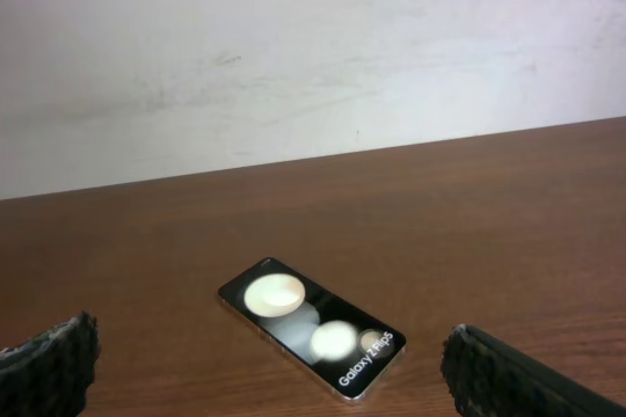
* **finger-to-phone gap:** 22 cm
